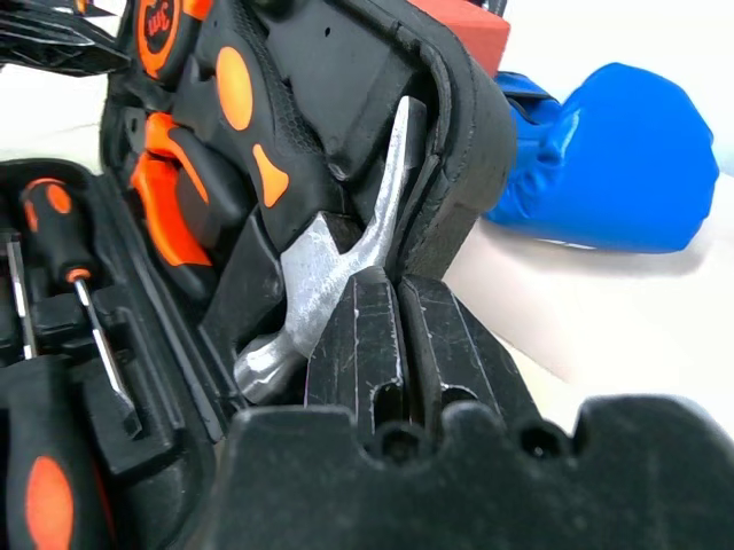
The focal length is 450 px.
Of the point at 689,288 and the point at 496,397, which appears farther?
the point at 689,288

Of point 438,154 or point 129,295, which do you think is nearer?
point 438,154

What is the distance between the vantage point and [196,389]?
15.5 centimetres

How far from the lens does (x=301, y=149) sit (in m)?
0.135

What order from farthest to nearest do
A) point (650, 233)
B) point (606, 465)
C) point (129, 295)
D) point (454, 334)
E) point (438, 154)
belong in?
point (650, 233)
point (129, 295)
point (438, 154)
point (454, 334)
point (606, 465)

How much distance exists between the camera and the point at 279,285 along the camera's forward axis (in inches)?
5.47

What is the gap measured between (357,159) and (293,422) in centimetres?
8.1

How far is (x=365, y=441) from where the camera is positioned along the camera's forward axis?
0.062m

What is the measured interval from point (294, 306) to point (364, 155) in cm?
4.7

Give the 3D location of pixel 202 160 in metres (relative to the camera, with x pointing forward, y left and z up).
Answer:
(0.176, 0.062, 0.044)

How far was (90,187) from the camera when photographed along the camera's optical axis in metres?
0.237

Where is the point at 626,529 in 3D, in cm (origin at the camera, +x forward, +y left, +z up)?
(4.4, -2.6, -2.6)

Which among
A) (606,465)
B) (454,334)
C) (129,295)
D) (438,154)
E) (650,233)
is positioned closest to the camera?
(606,465)

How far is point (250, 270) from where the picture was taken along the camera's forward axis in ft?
0.499

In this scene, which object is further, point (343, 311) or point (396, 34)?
point (396, 34)

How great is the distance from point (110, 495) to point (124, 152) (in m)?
0.178

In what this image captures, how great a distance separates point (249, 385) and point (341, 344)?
3.29 inches

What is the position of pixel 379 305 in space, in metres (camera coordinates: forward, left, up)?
(0.083, -0.003, -0.006)

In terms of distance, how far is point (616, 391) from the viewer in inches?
8.46

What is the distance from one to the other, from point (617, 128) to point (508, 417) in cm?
21.8

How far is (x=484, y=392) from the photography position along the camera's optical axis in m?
0.063

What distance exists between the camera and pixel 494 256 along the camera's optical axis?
28.2 cm

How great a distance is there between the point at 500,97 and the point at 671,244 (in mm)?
198
